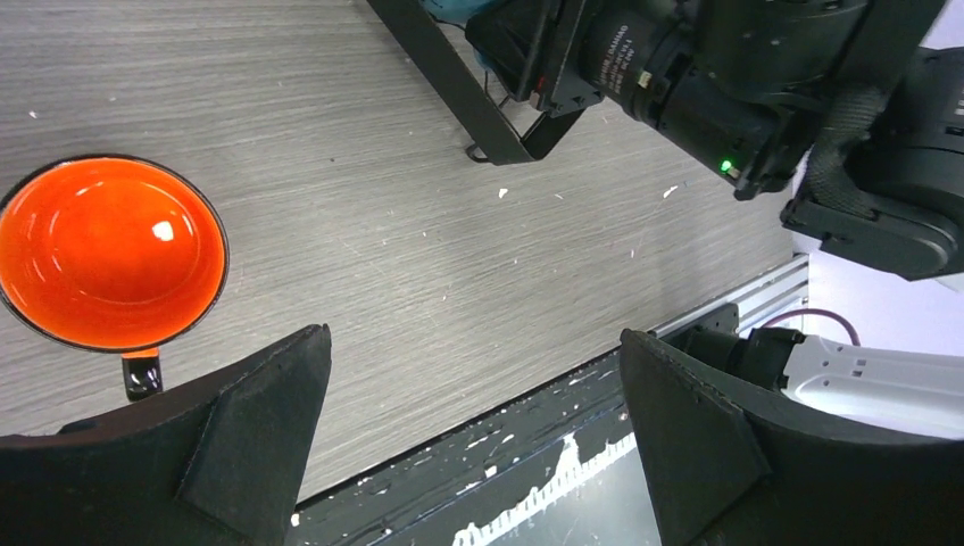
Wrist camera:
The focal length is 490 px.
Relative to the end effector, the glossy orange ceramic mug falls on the left.
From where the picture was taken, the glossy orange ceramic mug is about 11.0 in away.
